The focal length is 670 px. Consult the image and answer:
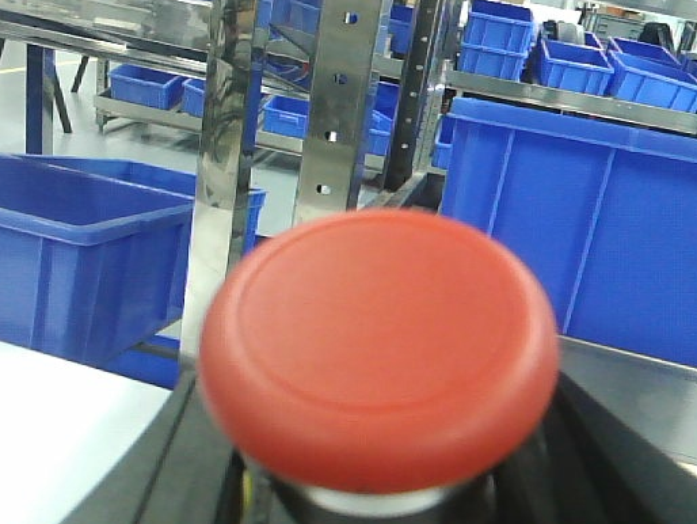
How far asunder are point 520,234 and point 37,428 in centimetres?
41.4

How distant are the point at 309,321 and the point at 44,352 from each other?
26.79 inches

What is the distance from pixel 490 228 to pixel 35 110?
1235 millimetres

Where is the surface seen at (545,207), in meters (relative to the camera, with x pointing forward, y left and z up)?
(0.457, -0.135, 0.038)

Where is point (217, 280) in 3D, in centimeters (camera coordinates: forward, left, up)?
(62.4, 12.1, -1.7)

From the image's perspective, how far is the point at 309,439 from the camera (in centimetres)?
7.2

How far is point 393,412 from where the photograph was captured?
72 mm

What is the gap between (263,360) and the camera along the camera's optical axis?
0.251 ft

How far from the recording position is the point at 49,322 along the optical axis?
0.680m

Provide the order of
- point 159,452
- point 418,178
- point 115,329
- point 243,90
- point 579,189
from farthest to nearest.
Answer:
point 418,178 → point 115,329 → point 243,90 → point 579,189 → point 159,452

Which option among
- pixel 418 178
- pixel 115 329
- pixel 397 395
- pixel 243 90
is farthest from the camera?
pixel 418 178

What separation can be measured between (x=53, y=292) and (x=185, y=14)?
12.08 inches

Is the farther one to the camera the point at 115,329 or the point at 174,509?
the point at 115,329

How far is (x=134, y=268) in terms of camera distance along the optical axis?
772 millimetres

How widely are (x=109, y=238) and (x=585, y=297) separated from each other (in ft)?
1.512

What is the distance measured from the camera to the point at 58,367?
641mm

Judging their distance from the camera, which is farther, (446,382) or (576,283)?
(576,283)

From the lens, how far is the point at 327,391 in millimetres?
74

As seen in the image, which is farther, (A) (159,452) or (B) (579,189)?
(B) (579,189)

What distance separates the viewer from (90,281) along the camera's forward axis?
690 mm

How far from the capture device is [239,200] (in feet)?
1.976

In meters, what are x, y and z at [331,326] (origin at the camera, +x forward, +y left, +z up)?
(0.080, 0.002, -0.008)

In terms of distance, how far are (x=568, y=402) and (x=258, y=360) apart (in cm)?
5.2
